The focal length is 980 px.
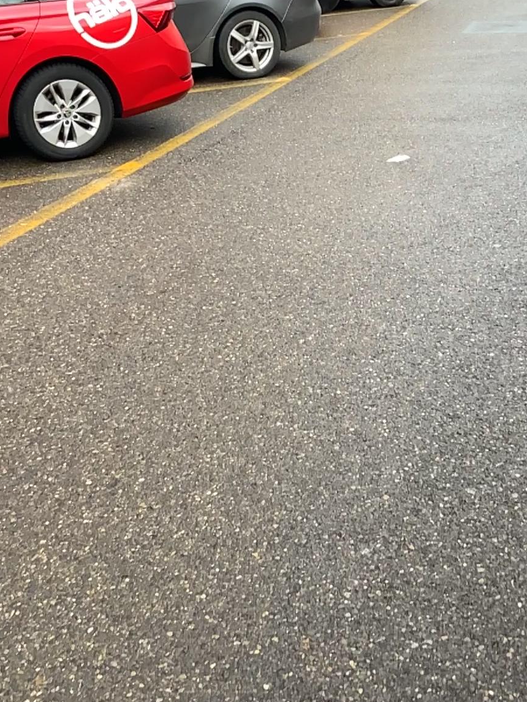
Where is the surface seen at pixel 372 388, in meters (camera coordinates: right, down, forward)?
(0.36, 0.13, 3.27)

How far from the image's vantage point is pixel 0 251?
482 cm

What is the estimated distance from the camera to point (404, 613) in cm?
226

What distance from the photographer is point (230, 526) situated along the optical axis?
8.57 ft

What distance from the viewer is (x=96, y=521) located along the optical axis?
8.75 feet

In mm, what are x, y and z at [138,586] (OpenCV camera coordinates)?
(-298, 561, 2414)

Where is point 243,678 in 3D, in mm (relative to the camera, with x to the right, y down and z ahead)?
(-39, 685, 2119)

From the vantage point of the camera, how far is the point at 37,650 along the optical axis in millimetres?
2240

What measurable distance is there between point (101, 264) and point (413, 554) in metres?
2.56

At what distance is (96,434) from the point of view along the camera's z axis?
311 centimetres

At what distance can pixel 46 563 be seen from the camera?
2.52m

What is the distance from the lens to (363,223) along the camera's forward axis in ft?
15.8

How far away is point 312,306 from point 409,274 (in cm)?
52

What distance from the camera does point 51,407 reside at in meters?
3.30
